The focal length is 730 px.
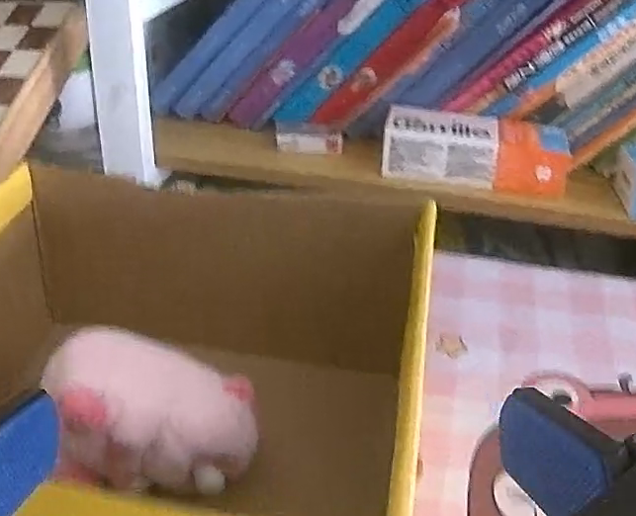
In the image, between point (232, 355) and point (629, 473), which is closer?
point (629, 473)

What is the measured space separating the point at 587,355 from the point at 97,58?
41.7 cm

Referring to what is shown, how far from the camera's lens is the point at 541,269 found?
54.5 centimetres

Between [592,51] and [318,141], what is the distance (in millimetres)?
235

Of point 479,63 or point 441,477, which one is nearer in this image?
point 441,477

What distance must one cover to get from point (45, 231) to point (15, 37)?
241 mm

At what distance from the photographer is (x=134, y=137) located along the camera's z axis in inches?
22.68

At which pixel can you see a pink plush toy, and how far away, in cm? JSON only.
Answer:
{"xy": [145, 399], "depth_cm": 32.3}

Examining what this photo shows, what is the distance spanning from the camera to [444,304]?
1.651ft

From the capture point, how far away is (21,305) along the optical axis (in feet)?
1.375

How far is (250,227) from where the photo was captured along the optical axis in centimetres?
40.0

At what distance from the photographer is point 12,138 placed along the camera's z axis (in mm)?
532

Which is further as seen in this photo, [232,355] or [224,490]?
[232,355]

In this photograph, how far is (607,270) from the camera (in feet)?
1.898

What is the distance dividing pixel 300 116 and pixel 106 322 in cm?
26.0

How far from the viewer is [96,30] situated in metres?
0.528

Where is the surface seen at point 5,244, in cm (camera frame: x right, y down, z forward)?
(-17.6, -0.6, 39.2)

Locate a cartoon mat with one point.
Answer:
(620, 424)

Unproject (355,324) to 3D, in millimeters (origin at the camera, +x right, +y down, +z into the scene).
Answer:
(22, 38, 422)
